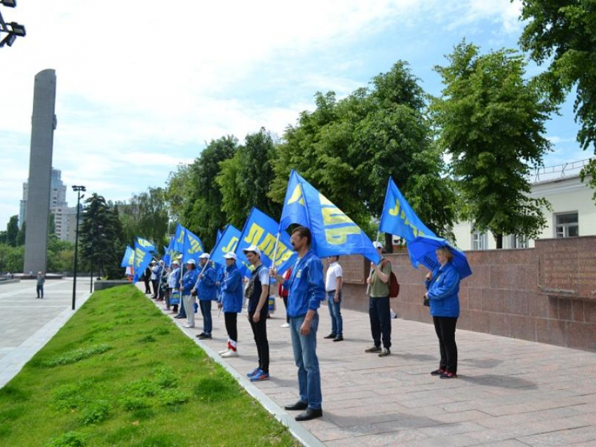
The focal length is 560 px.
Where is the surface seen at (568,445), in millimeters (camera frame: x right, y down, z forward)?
(2269, 1868, 4680)

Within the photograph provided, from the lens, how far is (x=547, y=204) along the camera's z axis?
76.1 ft

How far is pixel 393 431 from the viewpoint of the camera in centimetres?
514

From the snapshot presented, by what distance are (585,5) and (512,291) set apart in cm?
715

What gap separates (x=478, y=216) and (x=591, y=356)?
12.8 meters

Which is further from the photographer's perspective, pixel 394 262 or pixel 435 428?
pixel 394 262

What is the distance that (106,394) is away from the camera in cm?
743

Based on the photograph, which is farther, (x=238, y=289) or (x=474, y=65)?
(x=474, y=65)

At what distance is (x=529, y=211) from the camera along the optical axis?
22.1 meters

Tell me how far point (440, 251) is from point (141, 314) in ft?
42.8

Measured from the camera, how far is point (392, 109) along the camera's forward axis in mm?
24391

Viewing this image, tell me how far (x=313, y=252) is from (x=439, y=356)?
422 cm

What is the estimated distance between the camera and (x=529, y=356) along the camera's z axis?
29.9 feet

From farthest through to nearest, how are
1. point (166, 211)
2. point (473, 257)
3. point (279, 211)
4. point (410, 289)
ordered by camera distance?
1. point (166, 211)
2. point (279, 211)
3. point (410, 289)
4. point (473, 257)

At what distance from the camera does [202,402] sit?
6.50 meters

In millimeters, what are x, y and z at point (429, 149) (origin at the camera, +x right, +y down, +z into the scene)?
(5438, -3060, 23062)

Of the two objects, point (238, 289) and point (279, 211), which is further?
point (279, 211)

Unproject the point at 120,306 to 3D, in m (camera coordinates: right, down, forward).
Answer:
(-7.14, 3.34, 22.41)

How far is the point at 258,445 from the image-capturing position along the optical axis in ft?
15.9

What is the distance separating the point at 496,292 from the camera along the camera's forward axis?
11.8m

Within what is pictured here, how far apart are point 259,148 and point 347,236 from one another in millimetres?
28510

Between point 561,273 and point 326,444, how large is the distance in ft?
22.6

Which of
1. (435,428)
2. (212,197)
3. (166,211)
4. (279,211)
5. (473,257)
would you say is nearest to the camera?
(435,428)
